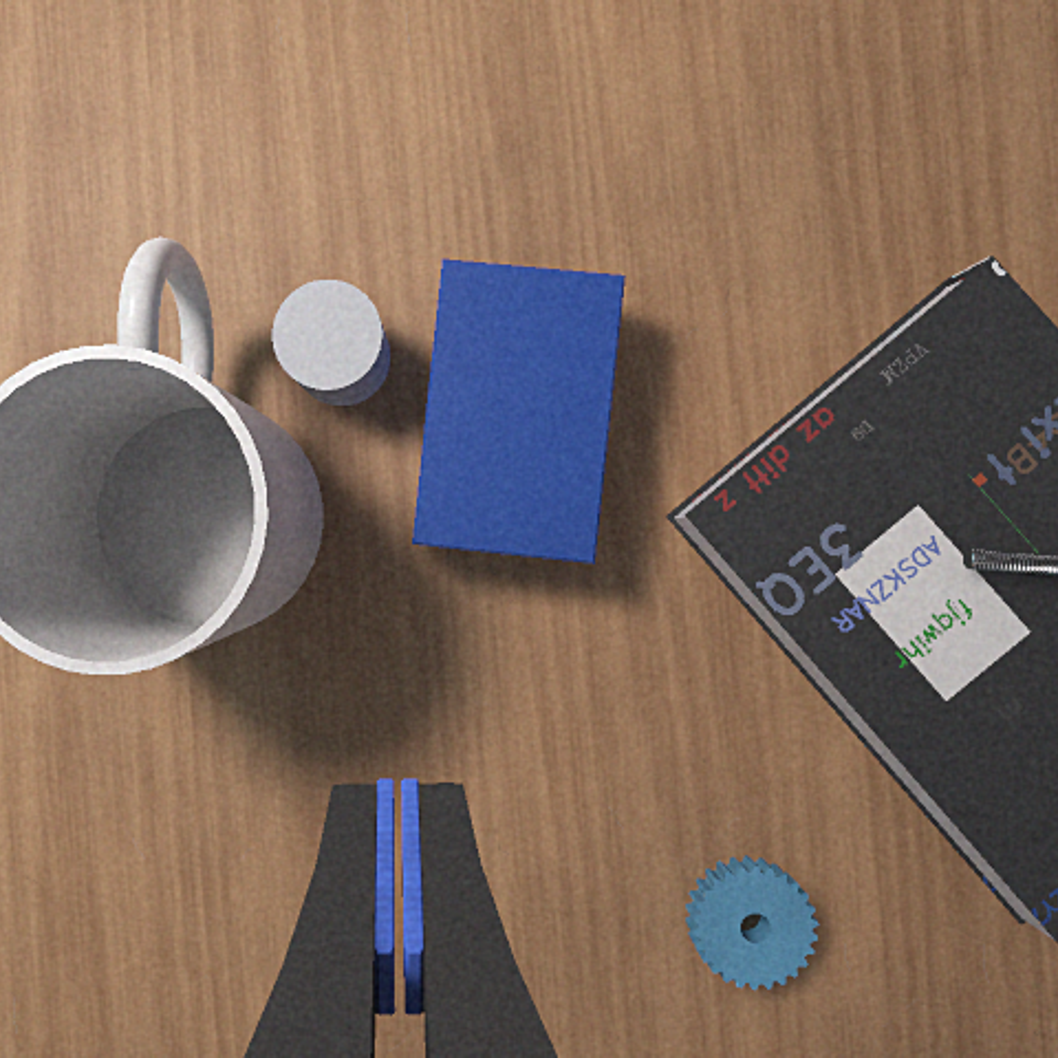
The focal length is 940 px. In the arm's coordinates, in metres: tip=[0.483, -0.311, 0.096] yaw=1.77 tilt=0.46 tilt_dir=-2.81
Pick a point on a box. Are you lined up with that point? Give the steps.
Box: at (519, 411)
Going straight down, the gripper lands at: (433, 643)
Gap right in the image ≈ 0.027 m
Gap up in the image ≈ 0.071 m
Image right, in the arm's axes = (cos(yaw), sin(yaw)) = (cos(1.77), sin(1.77)) = (-0.198, 0.980)
Image up, in the arm's axes = (-sin(yaw), cos(yaw)) = (-0.980, -0.198)
Move = gap right × image right + gap up × image up = 0.027 × (-0.198, 0.980) + 0.071 × (-0.980, -0.198) = (-0.075, 0.012) m
Target = tip + move = (0.483, -0.311) + (-0.075, 0.012) = (0.408, -0.299) m
Distance to move = √((-0.075)² + 0.012²) = 0.076 m
Lined up (within 0.02 m)? 0.076 ≥ 0.02, so no
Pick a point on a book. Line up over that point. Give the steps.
Book: at (907, 602)
Going straight down, the gripper lands at: (433, 643)
Gap right in the image ≈ 0.140 m
Gap up in the image ≈ 0.015 m
Image right, in the arm's axes = (cos(yaw), sin(yaw)) = (cos(1.77), sin(1.77)) = (-0.198, 0.980)
Image up, in the arm's axes = (-sin(yaw), cos(yaw)) = (-0.980, -0.198)
Move = gap right × image right + gap up × image up = 0.140 × (-0.198, 0.980) + 0.015 × (-0.980, -0.198) = (-0.042, 0.134) m
Target = tip + move = (0.483, -0.311) + (-0.042, 0.134) = (0.441, -0.177) m
Distance to move = √((-0.042)² + 0.134²) = 0.140 m
Lined up before moving (within 0.02 m)? 0.140 ≥ 0.02, so no
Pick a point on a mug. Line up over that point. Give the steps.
Mug: at (128, 494)
Going straight down, the gripper lands at: (433, 643)
Gap right in the image ≈ -0.100 m
Gap up in the image ≈ 0.050 m
Image right, in the arm's axes = (cos(yaw), sin(yaw)) = (cos(1.77), sin(1.77)) = (-0.198, 0.980)
Image up, in the arm's axes = (-sin(yaw), cos(yaw)) = (-0.980, -0.198)
Move = gap right × image right + gap up × image up = -0.100 × (-0.198, 0.980) + 0.050 × (-0.980, -0.198) = (-0.029, -0.108) m
Target = tip + move = (0.483, -0.311) + (-0.029, -0.108) = (0.454, -0.419) m
Distance to move = √((-0.029)² + (-0.108)²) = 0.112 m
Lined up before moving (within 0.02 m)? 0.112 ≥ 0.02, so no
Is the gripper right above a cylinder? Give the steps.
Cylinder: at (331, 342)
Going straight down, the gripper lands at: (433, 643)
Gap right in the image ≈ -0.028 m
Gap up in the image ≈ 0.092 m
Image right, in the arm's axes = (cos(yaw), sin(yaw)) = (cos(1.77), sin(1.77)) = (-0.198, 0.980)
Image up, in the arm's axes = (-sin(yaw), cos(yaw)) = (-0.980, -0.198)
Move = gap right × image right + gap up × image up = -0.028 × (-0.198, 0.980) + 0.092 × (-0.980, -0.198) = (-0.085, -0.046) m
Target = tip + move = (0.483, -0.311) + (-0.085, -0.046) = (0.398, -0.357) m
Distance to move = √((-0.085)² + (-0.046)²) = 0.097 m
Lined up (within 0.02 m)? 0.097 ≥ 0.02, so no
